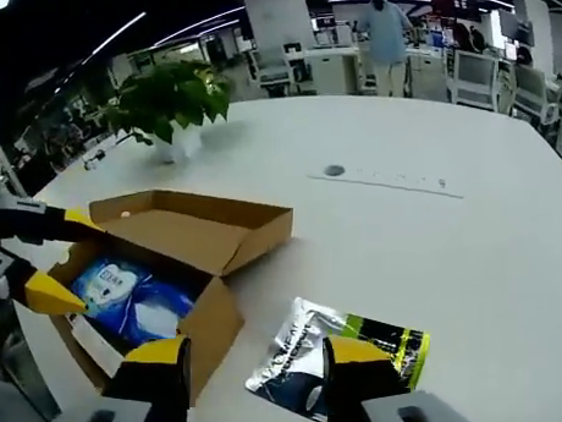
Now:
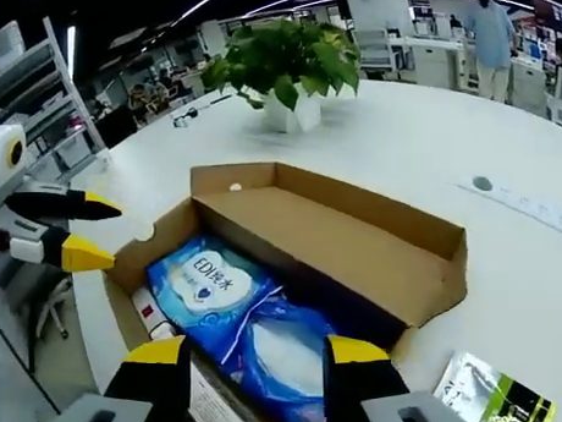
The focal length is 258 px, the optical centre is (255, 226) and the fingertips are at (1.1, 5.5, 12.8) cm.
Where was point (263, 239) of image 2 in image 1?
[140, 246]
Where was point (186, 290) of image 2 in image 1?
[95, 293]
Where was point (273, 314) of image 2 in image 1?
[146, 294]
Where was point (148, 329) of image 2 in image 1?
[72, 325]
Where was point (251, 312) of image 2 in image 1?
[133, 295]
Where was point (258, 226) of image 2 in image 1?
[137, 238]
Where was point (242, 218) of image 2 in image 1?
[127, 234]
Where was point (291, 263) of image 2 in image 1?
[152, 256]
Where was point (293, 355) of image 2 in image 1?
[159, 315]
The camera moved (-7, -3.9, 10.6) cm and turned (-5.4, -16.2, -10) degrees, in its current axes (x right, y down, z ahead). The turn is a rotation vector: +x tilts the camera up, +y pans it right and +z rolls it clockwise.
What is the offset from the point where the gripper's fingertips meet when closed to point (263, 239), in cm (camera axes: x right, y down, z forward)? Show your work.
Same point in image 1: (140, 246)
Lens distortion: too large to triangulate
Estimated depth: about 22.9 cm
Right of the camera = (x - centre x) * depth / focal length = (263 - 255) * 22.9 / 258 = 0.7 cm
Down from the camera = (y - centre y) * depth / focal length = (239 - 226) * 22.9 / 258 = 1.2 cm
From the fingertips = (right, down, depth) - fingertips = (0.7, 1.2, 22.9) - (1.1, 5.5, 12.8) = (-0.4, -4.3, 10.1) cm
Would the fingertips close on that exact spot? no
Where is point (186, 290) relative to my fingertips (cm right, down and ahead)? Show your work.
Same point in image 1: (95, 293)
Lens distortion: too large to triangulate
Estimated depth: about 27.5 cm
Right of the camera: about -7.7 cm
Down from the camera: about 7.1 cm
From the fingertips = (right, down, depth) - fingertips = (-7.7, 7.1, 27.5) - (1.1, 5.5, 12.8) = (-8.8, 1.6, 14.7) cm
Would the fingertips close on that exact spot? no
